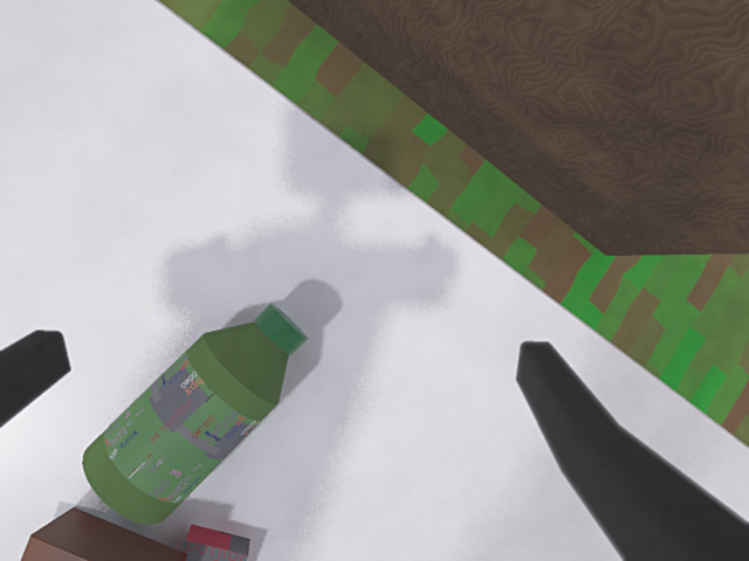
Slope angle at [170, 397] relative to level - 38°
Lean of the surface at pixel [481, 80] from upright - 0°
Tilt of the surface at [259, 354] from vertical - 57°
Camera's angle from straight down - 12°
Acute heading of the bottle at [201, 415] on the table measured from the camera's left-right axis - 45°
